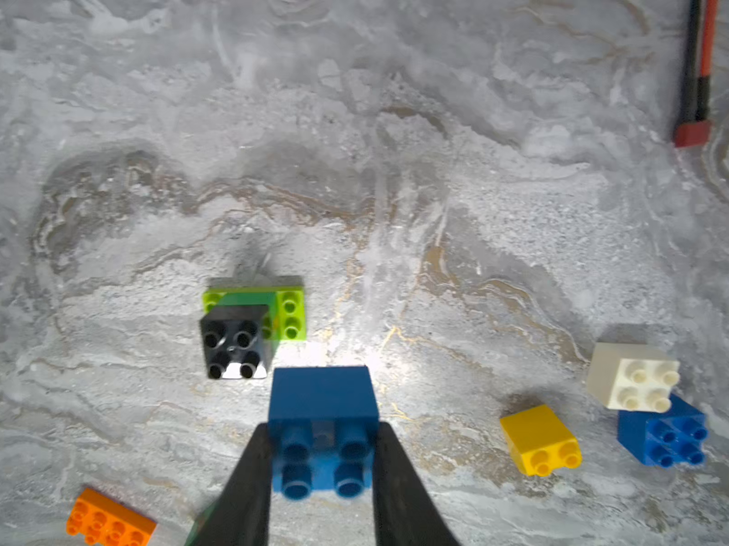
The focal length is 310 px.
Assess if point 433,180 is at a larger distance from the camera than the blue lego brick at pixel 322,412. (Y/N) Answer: Y
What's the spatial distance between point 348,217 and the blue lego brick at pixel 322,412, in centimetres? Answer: 12 cm
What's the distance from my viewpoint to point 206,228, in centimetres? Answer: 18 cm
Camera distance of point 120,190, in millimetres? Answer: 169 mm
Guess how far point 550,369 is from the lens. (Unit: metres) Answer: 0.22 m
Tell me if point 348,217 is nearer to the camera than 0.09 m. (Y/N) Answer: N
